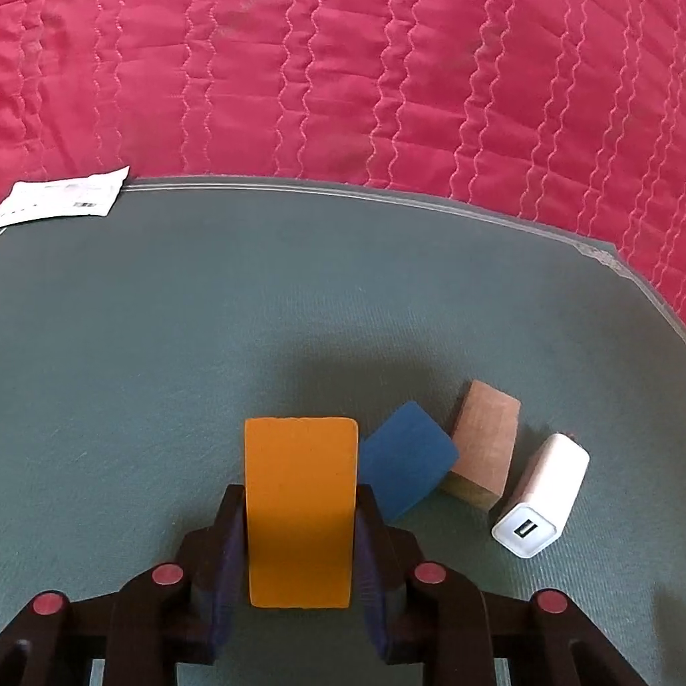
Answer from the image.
To place the orange block @ (298,460) at the charger @ (531,523), the robot would have to move it horizontally to the right in the image.
Moving the blue block @ (408,454) over to the red quilted cover @ (265,58) requires a horizontal shift in the frame to the left.
Horizontal move in the image needed to bring the white paper slip @ (87,196) to the tan block @ (486,427): right.
The answer for where the orange block @ (298,460) is vertically in the image relative to the red quilted cover @ (265,58) is down.
Along the image's vertical axis, the blue block @ (408,454) is displaced from the white paper slip @ (87,196) in this direction: down.
Considering only the image's vertical axis, the way the charger @ (531,523) lies from the white paper slip @ (87,196) is down.
Compared with the red quilted cover @ (265,58), the charger @ (531,523) is, in distance from the camera, closer.
